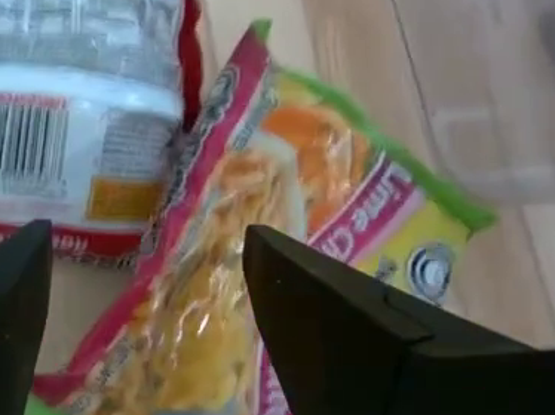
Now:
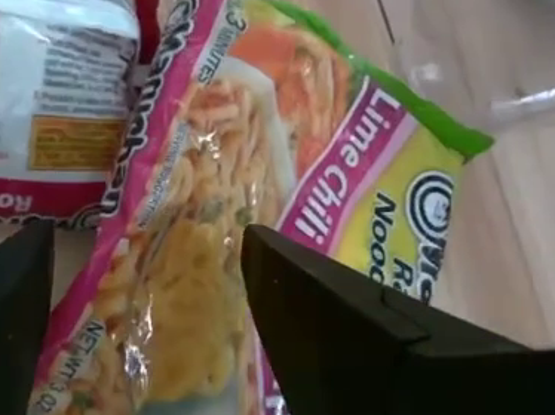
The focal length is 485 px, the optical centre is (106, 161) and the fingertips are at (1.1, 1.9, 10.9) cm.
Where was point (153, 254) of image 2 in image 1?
[178, 291]
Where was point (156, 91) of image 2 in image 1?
[194, 157]
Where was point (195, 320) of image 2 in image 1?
[206, 348]
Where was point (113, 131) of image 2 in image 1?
[156, 190]
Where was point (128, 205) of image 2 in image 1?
[163, 250]
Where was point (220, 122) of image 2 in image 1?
[246, 186]
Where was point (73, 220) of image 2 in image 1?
[119, 261]
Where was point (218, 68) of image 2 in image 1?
[250, 139]
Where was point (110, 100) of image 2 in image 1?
[155, 165]
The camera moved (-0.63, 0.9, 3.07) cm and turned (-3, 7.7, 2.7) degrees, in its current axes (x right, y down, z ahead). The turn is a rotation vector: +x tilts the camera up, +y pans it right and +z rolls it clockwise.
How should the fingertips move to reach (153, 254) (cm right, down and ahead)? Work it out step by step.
In image 1: (178, 291)
Lens distortion: small
Without the rotation = (178, 291) rotated by (3, -7.7, -2.7) degrees = (117, 261)
Parallax in x = 117 - 153 = -36 px
Pixels from centre = 117 - 106 = 11 px
Depth = (focal length * move right - pixels from centre * move ahead) / parallax = (485 * (-0.63) - 11 * 3.07) / (-36) = (-305.55 - 33.77) / (-36) = -339.32 / (-36) = 9.4 cm
Right of the camera = (x - centre x) * depth / focal length = (153 - 106) * 9.4 / 485 = 0.9 cm
Down from the camera = (y - centre y) * depth / focal length = (254 - 161) * 9.4 / 485 = 1.8 cm
From the fingertips = (right, down, depth) - fingertips = (0.9, 1.8, 9.4) - (1.1, 1.9, 10.9) = (-0.2, -0.1, -1.5) cm
Between the fingers? yes
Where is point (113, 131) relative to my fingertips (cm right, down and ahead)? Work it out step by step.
In image 1: (156, 190)
Lens distortion: small
Without the rotation = (156, 190) rotated by (3, -7.7, -2.7) degrees = (91, 164)
Parallax in y = 164 - 131 = 33 px
Pixels from centre = 164 - 161 = 3 px
Depth = (focal length * move down - pixels from centre * move ahead) / parallax = (485 * 0.9 - 3 * 3.07) / 33 = (436.5 - 9.21) / 33 = 427.29 / 33 = 12.9 cm
Right of the camera = (x - centre x) * depth / focal length = (113 - 106) * 12.9 / 485 = 0.2 cm
Down from the camera = (y - centre y) * depth / focal length = (131 - 161) * 12.9 / 485 = -0.8 cm
From the fingertips = (right, down, depth) - fingertips = (0.2, -0.8, 12.9) - (1.1, 1.9, 10.9) = (-0.9, -2.7, 2.0) cm
Between the fingers? no
